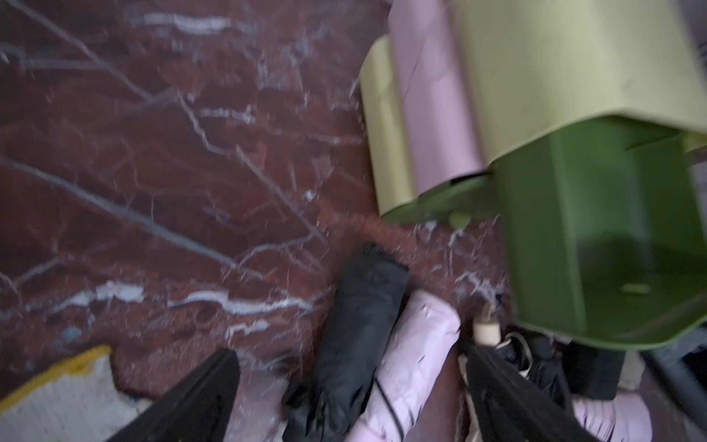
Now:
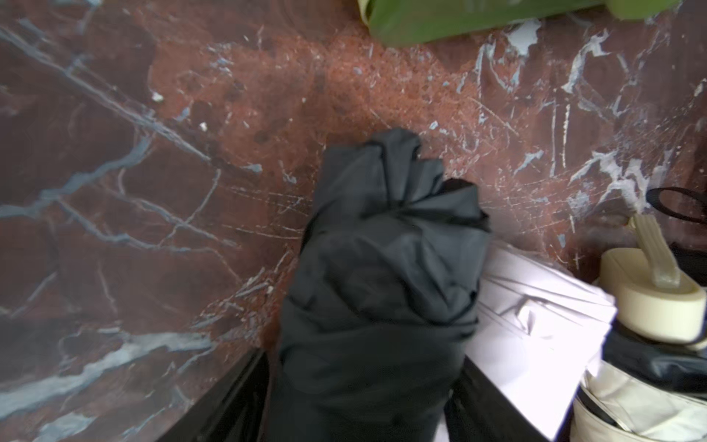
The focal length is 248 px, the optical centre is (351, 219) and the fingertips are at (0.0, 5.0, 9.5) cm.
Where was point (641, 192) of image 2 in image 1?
[492, 294]
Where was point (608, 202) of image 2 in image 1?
[475, 295]
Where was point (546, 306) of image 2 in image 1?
[431, 306]
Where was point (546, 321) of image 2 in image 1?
[432, 312]
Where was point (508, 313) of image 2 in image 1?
[421, 309]
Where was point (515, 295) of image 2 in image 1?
[423, 303]
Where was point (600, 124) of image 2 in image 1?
[466, 260]
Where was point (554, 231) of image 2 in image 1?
[450, 302]
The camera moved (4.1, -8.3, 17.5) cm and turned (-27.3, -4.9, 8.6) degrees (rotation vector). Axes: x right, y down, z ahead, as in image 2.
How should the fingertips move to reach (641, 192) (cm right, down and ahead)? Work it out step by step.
In image 1: (492, 294)
Lens distortion: small
Corrected for the turn = (492, 294) rotated by (27.3, 4.9, -8.6) degrees = (522, 150)
Disparity in x = 522 − 641 = -119 px
Pixels from centre = 522 − 351 = 171 px
Depth = (focal length × move right − pixels from centre × move ahead) / disparity = (248 × 4.1 − 171 × 17.5) / (-119) = (1016.8 − 2992.5) / (-119) = -1975.7 / (-119) = 16.6 cm
Right of the camera = (x − centre x) × depth / focal length = (641 − 351) × 16.6 / 248 = 19.4 cm
Down from the camera = (y − centre y) × depth / focal length = (192 − 219) × 16.6 / 248 = -1.8 cm
From the fingertips = (right, down, depth) − fingertips = (19.4, -1.8, 16.6) − (0.0, 5.0, 9.5) = (19.4, -6.8, 7.1) cm
Is that point where the fingertips would close? no
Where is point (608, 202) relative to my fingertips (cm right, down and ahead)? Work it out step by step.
In image 1: (475, 295)
Lens distortion: small
Corrected for the turn = (475, 295) rotated by (27.3, 4.9, -8.6) degrees = (503, 153)
Disparity in x = 503 − 608 = -105 px
Pixels from centre = 503 − 351 = 152 px
Depth = (focal length × move right − pixels from centre × move ahead) / disparity = (248 × 4.1 − 152 × 17.5) / (-105) = (1016.8 − 2660) / (-105) = -1643.2 / (-105) = 15.6 cm
Right of the camera = (x − centre x) × depth / focal length = (608 − 351) × 15.6 / 248 = 16.2 cm
Down from the camera = (y − centre y) × depth / focal length = (202 − 219) × 15.6 / 248 = -1.1 cm
From the fingertips = (right, down, depth) − fingertips = (16.2, -1.1, 15.6) − (0.0, 5.0, 9.5) = (16.2, -6.1, 6.1) cm
Is that point where the fingertips would close? no
